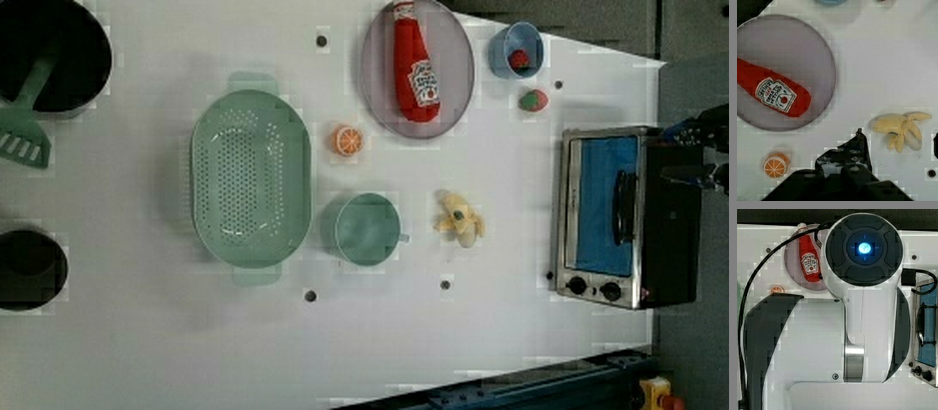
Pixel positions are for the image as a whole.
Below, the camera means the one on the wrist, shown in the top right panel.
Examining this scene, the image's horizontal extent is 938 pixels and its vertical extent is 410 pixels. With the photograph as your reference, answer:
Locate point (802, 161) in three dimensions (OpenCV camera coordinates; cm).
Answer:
(-7.8, 13.8, 58.9)

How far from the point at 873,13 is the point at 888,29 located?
0.052 metres

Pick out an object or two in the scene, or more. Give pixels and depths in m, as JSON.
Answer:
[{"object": "banana", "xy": [898, 127], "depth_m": 0.561}]

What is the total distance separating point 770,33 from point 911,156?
0.415m

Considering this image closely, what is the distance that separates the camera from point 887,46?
0.583m

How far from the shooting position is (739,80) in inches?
20.75

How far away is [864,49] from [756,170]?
1.197 ft

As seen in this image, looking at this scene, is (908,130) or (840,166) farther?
(908,130)

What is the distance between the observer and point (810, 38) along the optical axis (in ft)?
1.926

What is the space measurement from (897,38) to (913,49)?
0.044 m

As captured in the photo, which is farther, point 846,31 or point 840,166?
point 846,31

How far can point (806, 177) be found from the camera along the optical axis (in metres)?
0.104

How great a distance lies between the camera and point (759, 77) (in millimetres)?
521

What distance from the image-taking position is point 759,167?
593 millimetres

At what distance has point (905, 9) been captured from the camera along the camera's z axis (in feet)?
1.909

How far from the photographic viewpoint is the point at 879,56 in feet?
1.915

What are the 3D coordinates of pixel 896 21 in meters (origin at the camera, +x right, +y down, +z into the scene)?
(0.135, -0.181, 0.583)
